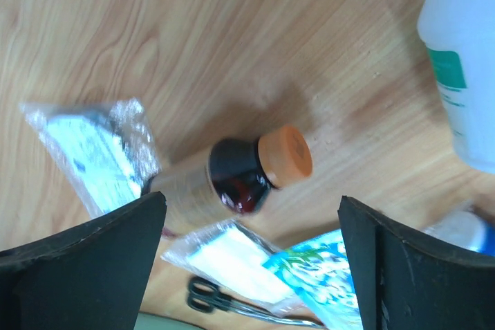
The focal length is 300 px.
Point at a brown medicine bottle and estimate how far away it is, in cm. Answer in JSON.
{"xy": [215, 187], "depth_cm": 14.9}
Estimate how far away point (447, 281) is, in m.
0.060
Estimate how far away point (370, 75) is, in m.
0.141
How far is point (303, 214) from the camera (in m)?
0.206
